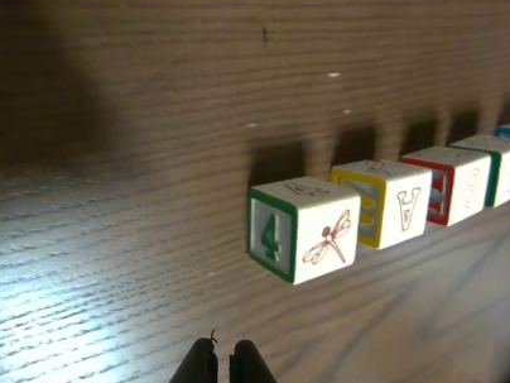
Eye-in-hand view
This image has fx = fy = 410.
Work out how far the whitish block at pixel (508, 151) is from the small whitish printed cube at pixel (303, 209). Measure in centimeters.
13.7 centimeters

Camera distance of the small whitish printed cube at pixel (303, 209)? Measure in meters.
0.136 meters

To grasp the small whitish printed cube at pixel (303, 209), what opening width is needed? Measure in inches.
1.6 inches

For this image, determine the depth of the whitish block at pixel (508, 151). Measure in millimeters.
203 millimeters

